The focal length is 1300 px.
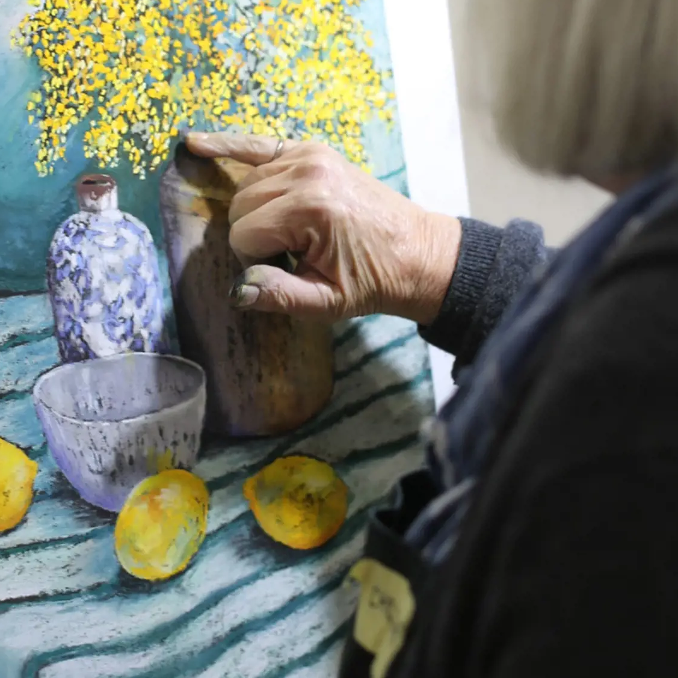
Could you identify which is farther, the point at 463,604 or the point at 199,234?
the point at 199,234

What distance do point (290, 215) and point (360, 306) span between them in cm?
10

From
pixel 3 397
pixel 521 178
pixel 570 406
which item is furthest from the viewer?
pixel 521 178

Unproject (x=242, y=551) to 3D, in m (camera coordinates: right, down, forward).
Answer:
(-0.08, 0.17, 1.03)

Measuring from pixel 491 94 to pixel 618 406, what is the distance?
0.71ft

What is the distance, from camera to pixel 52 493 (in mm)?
955

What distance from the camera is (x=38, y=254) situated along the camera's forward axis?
961 mm

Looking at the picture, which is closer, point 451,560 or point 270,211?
point 451,560

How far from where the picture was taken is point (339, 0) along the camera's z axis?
1.09 metres

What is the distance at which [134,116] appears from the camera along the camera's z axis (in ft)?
3.26

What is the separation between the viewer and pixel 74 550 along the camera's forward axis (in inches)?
37.8

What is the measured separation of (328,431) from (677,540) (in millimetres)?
608

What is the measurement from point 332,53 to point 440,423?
50 cm

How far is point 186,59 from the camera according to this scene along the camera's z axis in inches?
39.9

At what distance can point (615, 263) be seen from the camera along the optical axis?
528 mm

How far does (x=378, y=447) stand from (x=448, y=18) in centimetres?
39

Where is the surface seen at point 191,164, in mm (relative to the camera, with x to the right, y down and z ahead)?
(-116, -137, 1017)

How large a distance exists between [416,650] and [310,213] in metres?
0.46

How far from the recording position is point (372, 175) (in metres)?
1.10

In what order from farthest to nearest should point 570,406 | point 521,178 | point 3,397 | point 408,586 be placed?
point 521,178
point 3,397
point 408,586
point 570,406

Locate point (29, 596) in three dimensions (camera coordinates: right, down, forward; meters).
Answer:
(-0.22, 0.19, 0.94)

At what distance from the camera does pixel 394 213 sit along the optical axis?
1044 mm

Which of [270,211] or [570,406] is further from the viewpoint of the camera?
[270,211]
